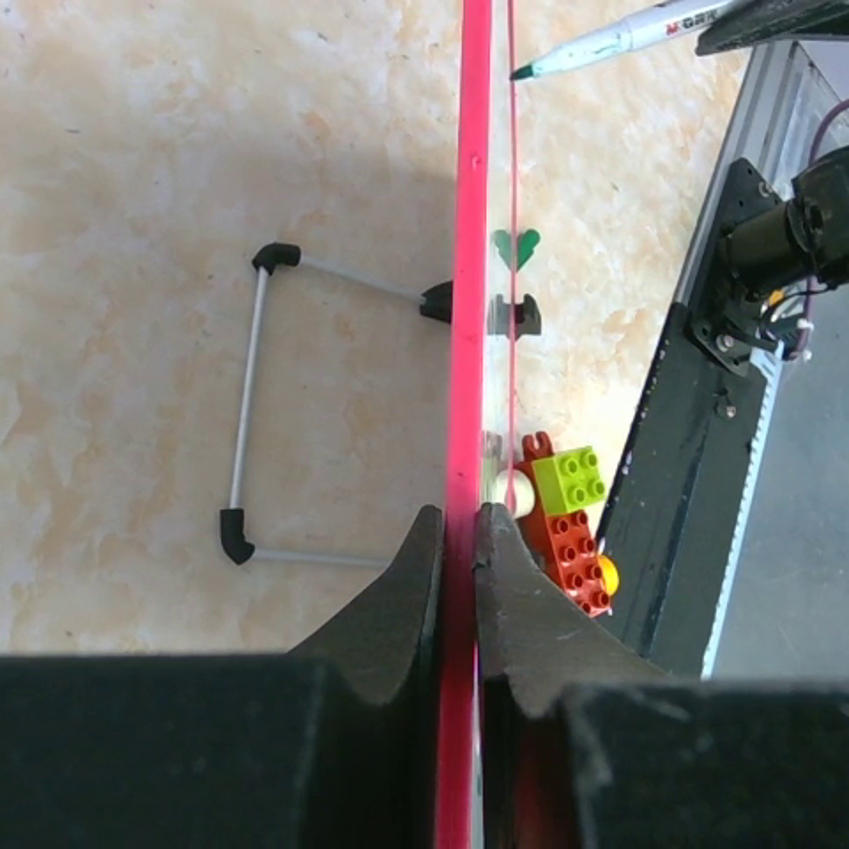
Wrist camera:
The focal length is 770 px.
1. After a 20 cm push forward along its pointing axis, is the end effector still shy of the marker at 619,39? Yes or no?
No.
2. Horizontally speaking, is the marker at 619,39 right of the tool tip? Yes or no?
Yes.
